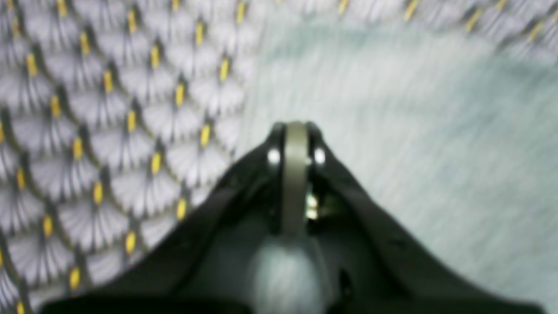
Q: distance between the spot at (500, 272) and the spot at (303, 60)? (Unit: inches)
approx 6.3 inches

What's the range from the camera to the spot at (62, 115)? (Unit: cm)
I'd estimate 16.1 centimetres.

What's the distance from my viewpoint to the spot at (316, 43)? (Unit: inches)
About 6.8 inches.

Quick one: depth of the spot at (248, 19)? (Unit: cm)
The depth is 17.5 centimetres.

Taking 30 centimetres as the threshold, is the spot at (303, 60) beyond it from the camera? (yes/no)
no

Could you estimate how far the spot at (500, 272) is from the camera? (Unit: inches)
It's about 5.5 inches away.

